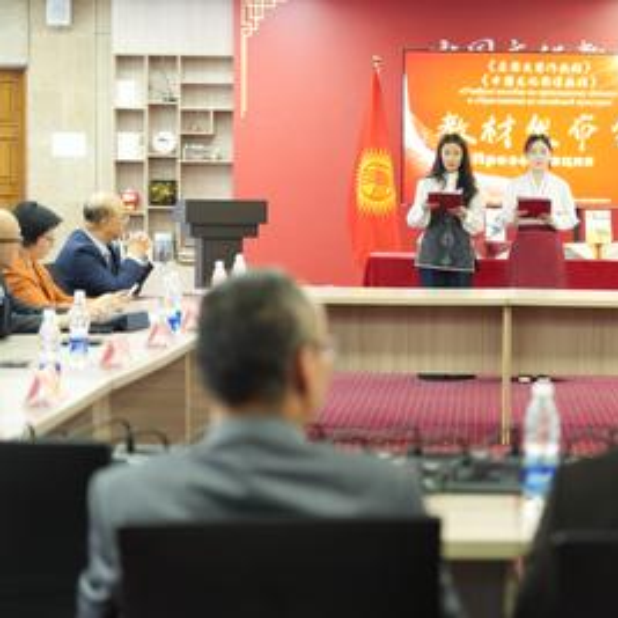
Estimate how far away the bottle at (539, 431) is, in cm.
327.0
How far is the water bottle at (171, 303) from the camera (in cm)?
680.0
